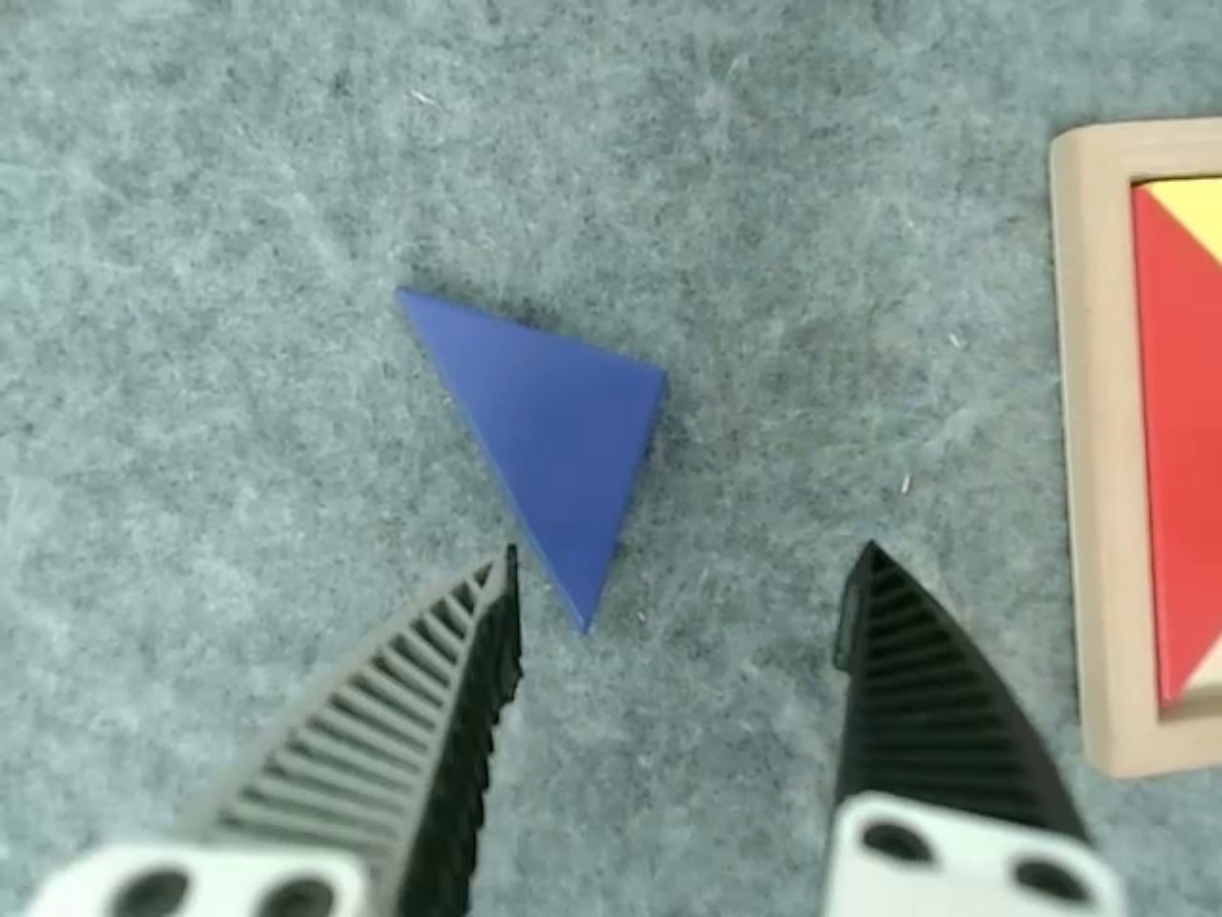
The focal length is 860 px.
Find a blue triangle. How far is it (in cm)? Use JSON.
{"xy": [545, 421], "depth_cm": 14.6}
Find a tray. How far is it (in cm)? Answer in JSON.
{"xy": [1085, 383], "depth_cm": 16.3}
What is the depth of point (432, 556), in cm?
15.4
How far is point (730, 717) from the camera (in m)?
0.162
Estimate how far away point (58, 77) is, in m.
0.145
